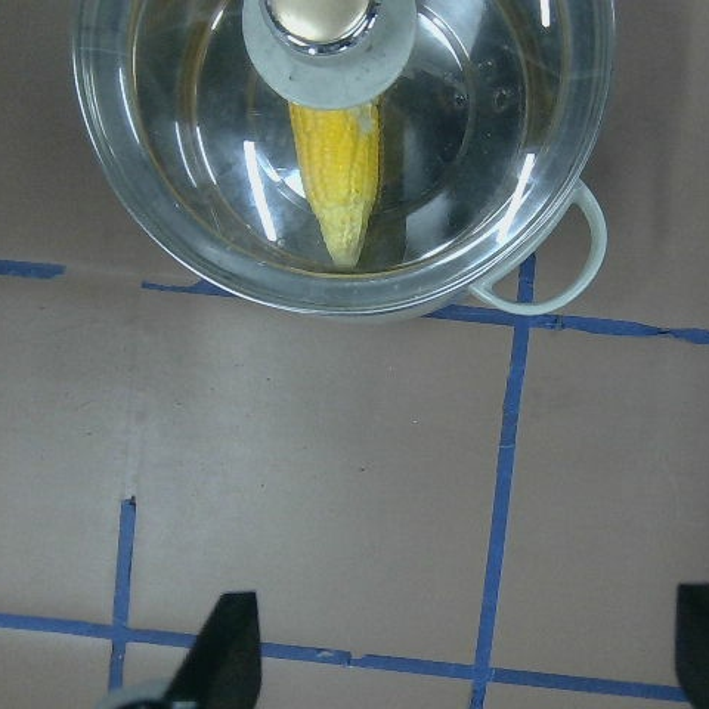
| the lid at 377,206 lateral side relative to the gripper | left |
| Image up/down needed from the gripper's centerline for the lid at 377,206 | up |
| remaining fingertip advance to the lid at 377,206 | 25 cm |
